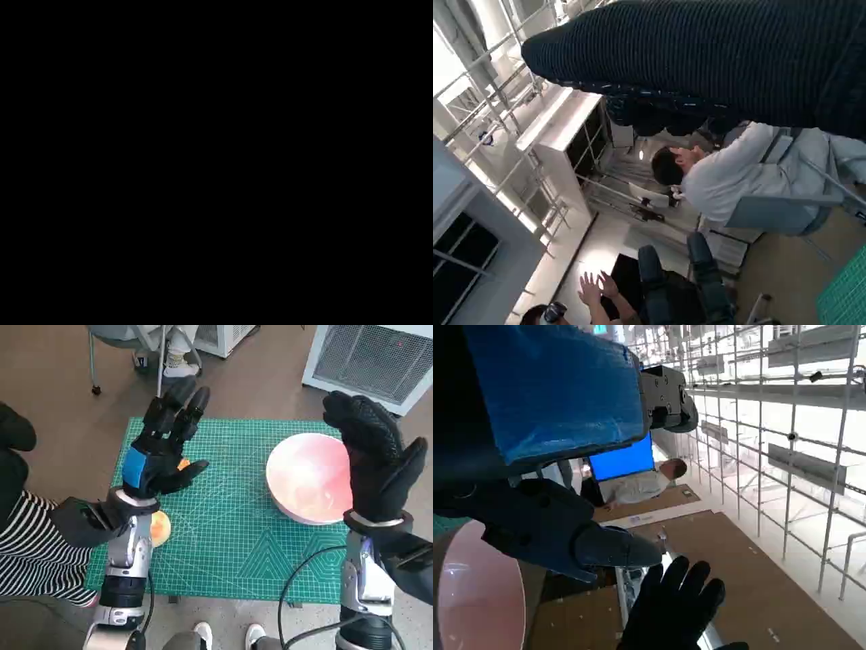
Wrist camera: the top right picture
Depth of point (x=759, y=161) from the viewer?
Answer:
100.8 centimetres
